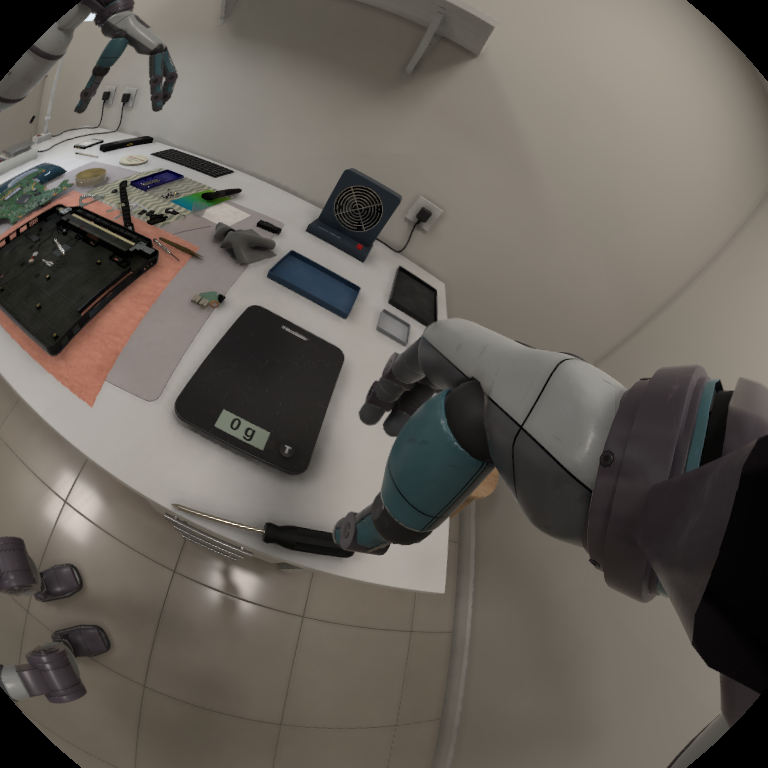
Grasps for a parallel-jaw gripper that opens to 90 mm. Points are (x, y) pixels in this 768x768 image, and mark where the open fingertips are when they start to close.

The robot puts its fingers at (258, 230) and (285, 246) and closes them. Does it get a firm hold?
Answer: No

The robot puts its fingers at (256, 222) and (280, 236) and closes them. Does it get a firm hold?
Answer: Yes

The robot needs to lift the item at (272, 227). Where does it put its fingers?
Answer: [[253, 221], [285, 237]]

